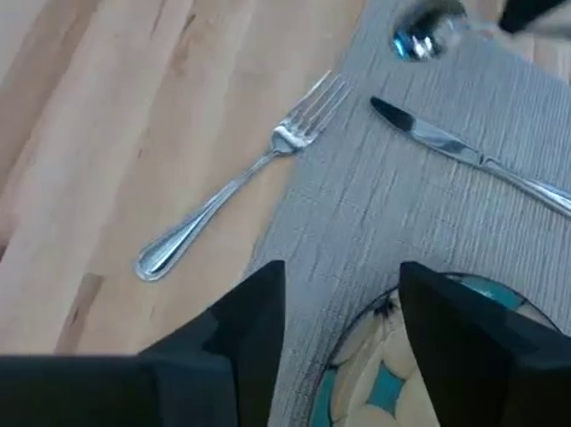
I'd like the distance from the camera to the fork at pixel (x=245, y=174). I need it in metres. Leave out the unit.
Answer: 0.276
